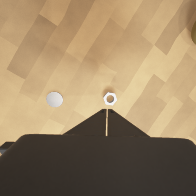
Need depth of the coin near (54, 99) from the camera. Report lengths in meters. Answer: 0.157 meters
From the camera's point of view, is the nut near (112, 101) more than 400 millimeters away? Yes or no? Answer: no
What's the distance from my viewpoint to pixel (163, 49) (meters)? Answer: 0.149 meters
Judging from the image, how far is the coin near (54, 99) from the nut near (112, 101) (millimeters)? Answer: 90 millimeters
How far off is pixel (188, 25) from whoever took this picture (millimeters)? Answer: 144 millimeters
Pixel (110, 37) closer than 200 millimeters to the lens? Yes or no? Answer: yes
